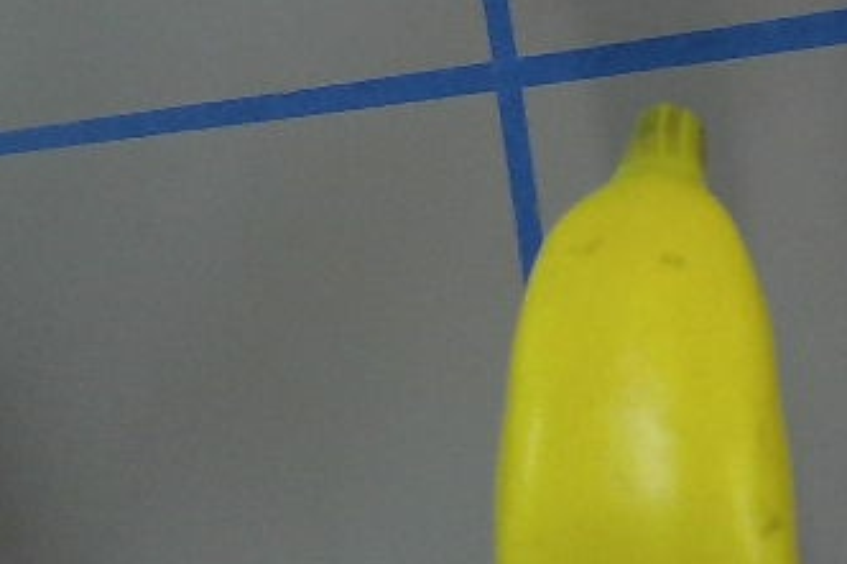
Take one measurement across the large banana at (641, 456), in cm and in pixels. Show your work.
Actual span ≈ 3.5 cm
Edge pixels: (500, 468), (784, 444)
Span in pixels = sqrt((784 - 500)^2 + (468 - 444)^2) = 285 px
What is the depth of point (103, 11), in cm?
47.6
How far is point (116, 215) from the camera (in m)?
0.487
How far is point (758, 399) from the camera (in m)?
0.143
